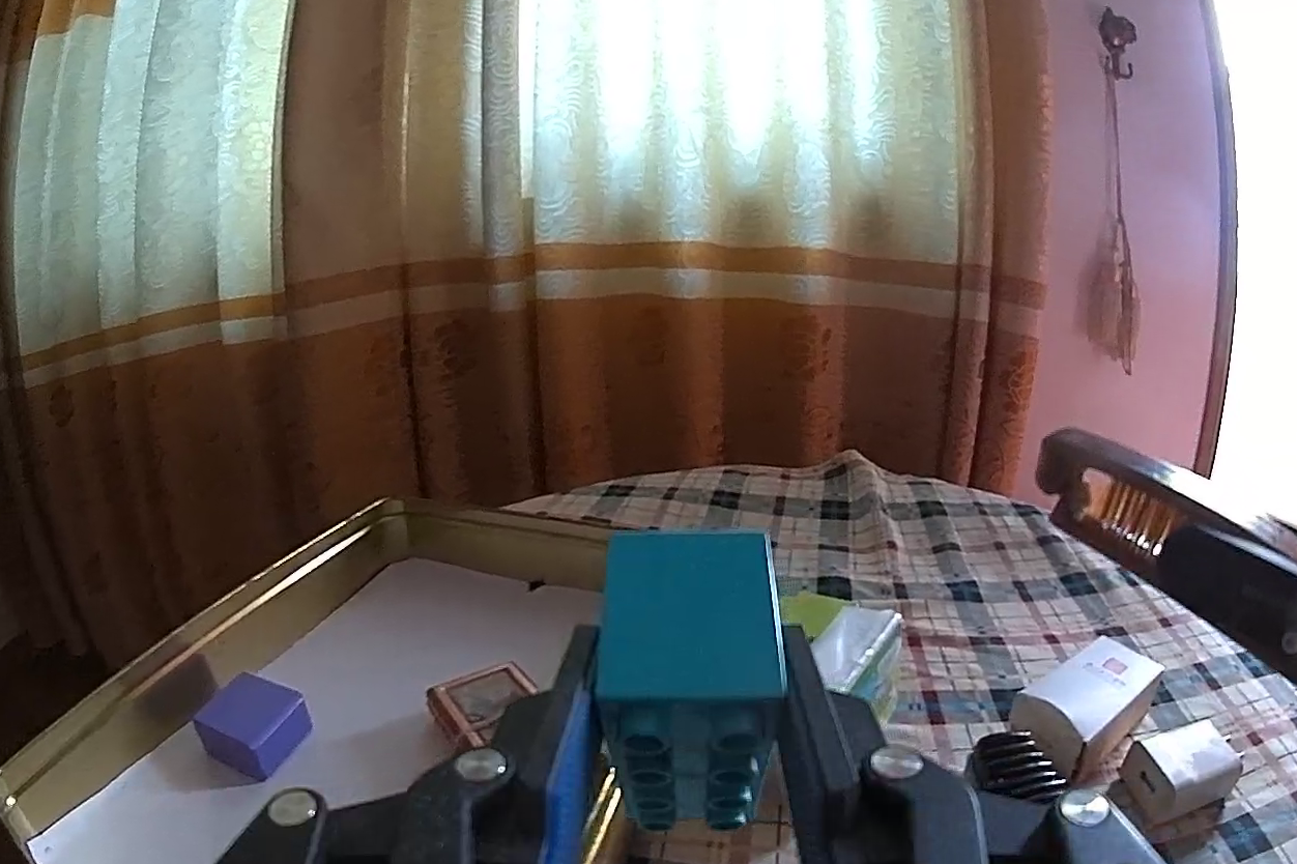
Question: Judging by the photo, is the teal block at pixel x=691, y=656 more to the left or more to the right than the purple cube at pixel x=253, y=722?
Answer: Right.

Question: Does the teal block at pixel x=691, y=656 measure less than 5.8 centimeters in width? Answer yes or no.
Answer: Yes.

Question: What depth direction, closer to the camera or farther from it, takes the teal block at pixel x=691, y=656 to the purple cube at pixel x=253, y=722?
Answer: Farther.

